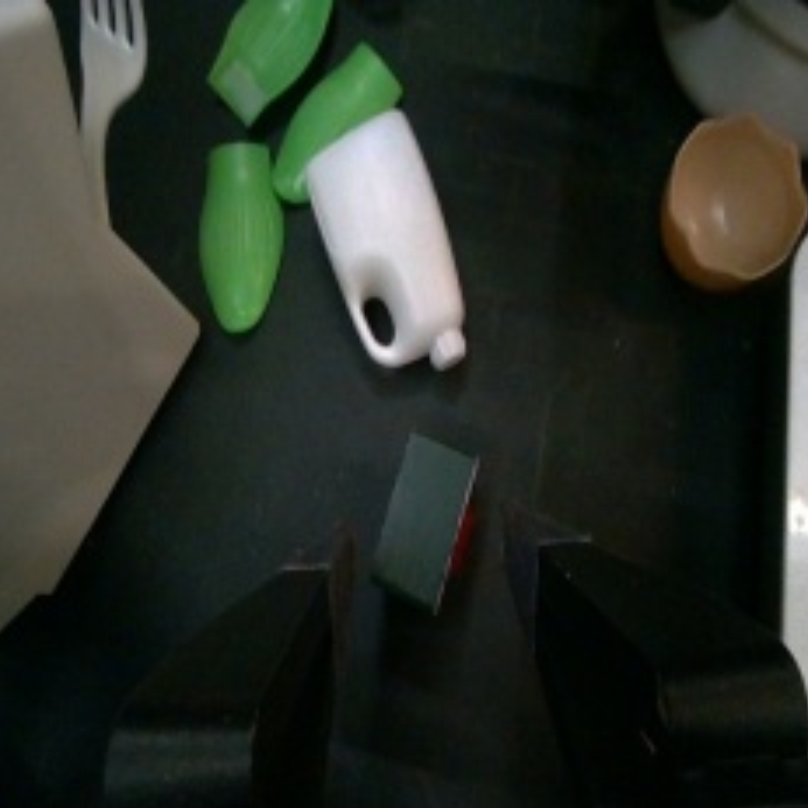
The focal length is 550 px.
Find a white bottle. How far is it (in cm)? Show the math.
Pixel: (376, 211)
Endpoints: (334, 265), (445, 232)
Apparent size = sqrt((445 - 334)^2 + (265 - 232)^2) = 116 px
Real size ≈ 3.9 cm
Depth = focal length * real size / apparent size = 550 * 3.9 / 116 = 18.5 cm
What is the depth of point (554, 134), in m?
0.213
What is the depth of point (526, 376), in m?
0.201
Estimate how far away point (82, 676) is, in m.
0.197
